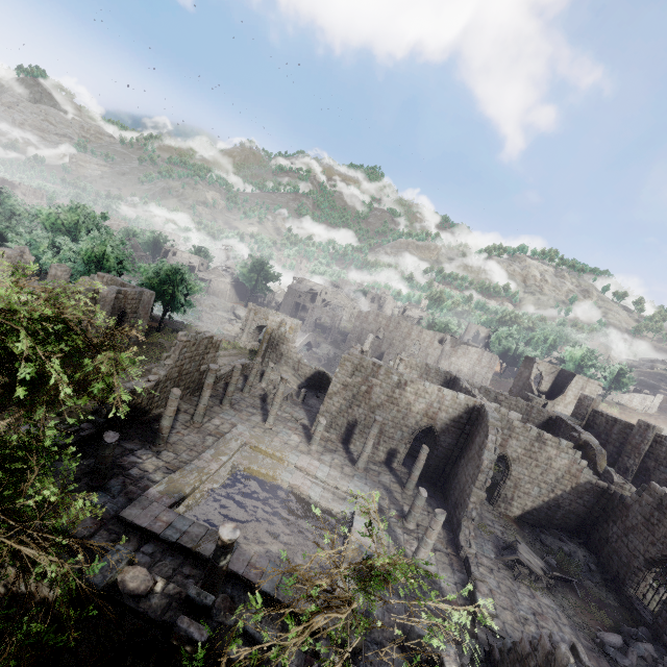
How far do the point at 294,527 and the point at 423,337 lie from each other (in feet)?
196

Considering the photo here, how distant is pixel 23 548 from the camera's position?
3.46 m

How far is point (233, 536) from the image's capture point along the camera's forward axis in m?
8.89

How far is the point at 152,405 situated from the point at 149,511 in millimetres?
8095

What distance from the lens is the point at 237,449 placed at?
63.8 feet

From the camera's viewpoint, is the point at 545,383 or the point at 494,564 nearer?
the point at 494,564

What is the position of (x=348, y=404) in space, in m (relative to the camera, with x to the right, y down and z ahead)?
(1.15, 5.41, 25.28)

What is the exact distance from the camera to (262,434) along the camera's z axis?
21.7 meters

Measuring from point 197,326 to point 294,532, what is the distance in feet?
139

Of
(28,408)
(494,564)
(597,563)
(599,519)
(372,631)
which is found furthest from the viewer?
(599,519)

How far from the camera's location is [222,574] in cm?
916

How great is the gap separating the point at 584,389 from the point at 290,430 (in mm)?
35307

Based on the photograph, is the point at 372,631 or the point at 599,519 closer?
the point at 372,631

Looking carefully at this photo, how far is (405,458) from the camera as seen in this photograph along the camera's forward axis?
1067 inches

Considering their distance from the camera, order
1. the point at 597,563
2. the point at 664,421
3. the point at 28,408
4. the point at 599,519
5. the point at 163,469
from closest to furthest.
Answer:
the point at 28,408 → the point at 163,469 → the point at 597,563 → the point at 599,519 → the point at 664,421

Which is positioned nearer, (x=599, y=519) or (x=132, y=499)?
(x=132, y=499)

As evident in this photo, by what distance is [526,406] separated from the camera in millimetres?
31781

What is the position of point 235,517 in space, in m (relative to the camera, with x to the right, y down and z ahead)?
(-4.49, 8.39, 15.21)

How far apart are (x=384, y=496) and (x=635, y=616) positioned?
13.9 metres

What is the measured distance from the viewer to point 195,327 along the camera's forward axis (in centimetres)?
5119

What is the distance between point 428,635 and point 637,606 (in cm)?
2341

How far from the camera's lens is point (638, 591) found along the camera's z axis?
1817 cm

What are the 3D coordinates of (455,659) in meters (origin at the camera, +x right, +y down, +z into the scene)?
(2.11, 5.62, 5.75)
